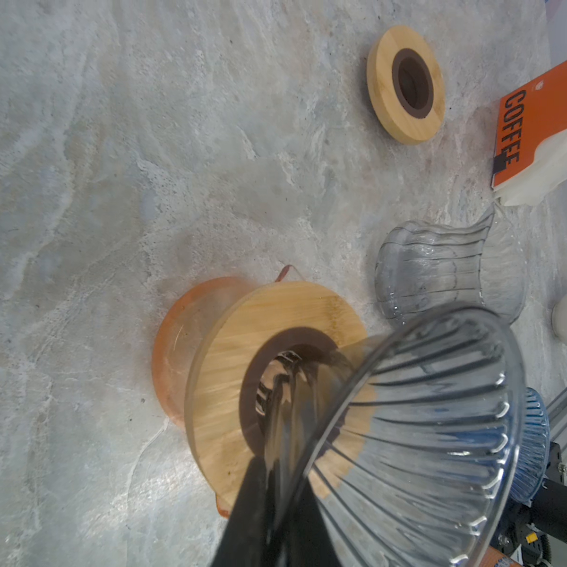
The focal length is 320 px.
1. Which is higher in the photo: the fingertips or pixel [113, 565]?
the fingertips
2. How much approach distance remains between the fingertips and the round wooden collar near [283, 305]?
about 2.5 inches
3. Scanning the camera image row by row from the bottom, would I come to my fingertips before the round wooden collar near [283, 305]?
yes
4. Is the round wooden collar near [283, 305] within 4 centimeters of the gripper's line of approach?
yes
